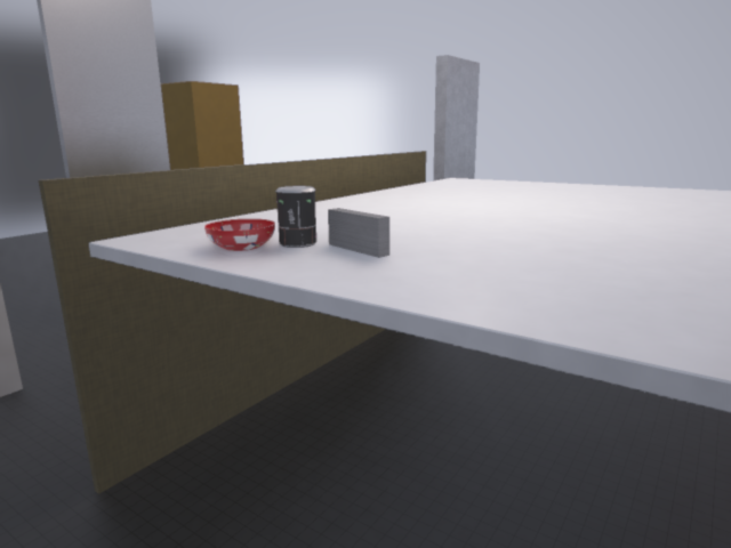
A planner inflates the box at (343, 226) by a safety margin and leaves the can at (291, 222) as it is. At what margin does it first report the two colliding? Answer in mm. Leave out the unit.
24
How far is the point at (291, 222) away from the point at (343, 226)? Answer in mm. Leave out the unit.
97
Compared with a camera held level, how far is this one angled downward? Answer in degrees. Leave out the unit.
16
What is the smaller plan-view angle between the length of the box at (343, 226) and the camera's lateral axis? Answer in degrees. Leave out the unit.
50
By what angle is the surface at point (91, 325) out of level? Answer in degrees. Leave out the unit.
90
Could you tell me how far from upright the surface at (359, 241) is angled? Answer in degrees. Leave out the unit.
0
